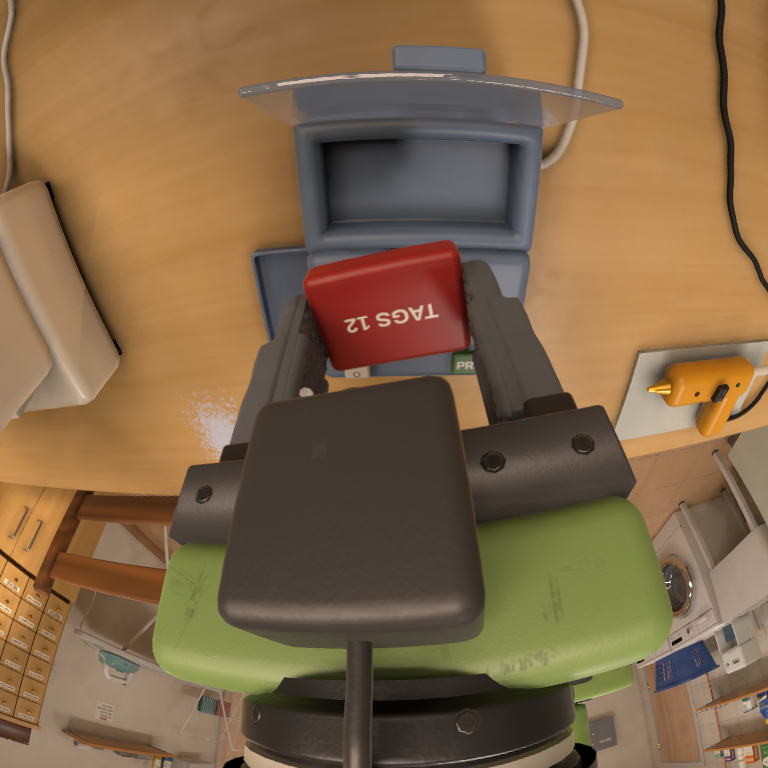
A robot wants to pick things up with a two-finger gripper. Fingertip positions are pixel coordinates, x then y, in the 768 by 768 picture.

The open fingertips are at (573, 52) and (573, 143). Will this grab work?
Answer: No

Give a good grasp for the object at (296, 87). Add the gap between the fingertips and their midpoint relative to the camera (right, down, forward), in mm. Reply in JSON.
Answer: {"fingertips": [[430, 32], [430, 128]], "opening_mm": 41, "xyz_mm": [18, -115, 114]}

